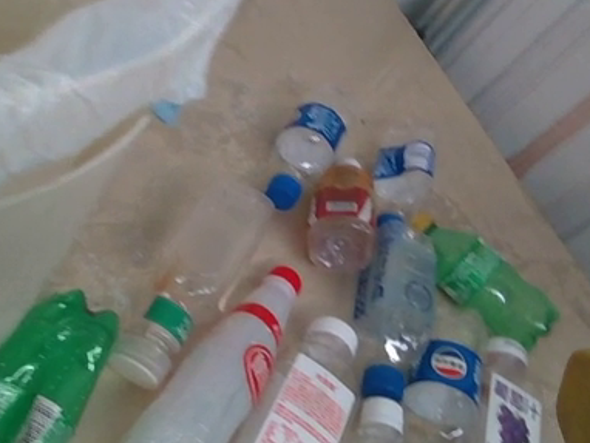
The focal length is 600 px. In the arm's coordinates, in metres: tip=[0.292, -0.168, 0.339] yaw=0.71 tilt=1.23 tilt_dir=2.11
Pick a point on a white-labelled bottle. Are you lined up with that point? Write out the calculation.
White-labelled bottle: at (292, 437)
Where the gripper would land if it went straight down: below the picture
Offset right in the picture ≈ 0.163 m
Offset up in the picture ≈ 0.092 m
Picture right, in the arm's axes = (cos(yaw), sin(yaw)) = (cos(0.71), sin(0.71)) = (0.758, 0.652)
Picture up, in the arm's axes = (-sin(yaw), cos(yaw)) = (-0.652, 0.758)
Move = offset right · picture right + offset up · picture up = 0.163 · (0.758, 0.652) + 0.092 · (-0.652, 0.758) = (0.064, 0.176) m
New position = tip + move = (0.292, -0.168) + (0.064, 0.176) = (0.356, 0.008) m
Distance to move = √(0.064² + 0.176²) = 0.187 m
Lined up (within 0.02 m)? 0.187 ≥ 0.02, so no
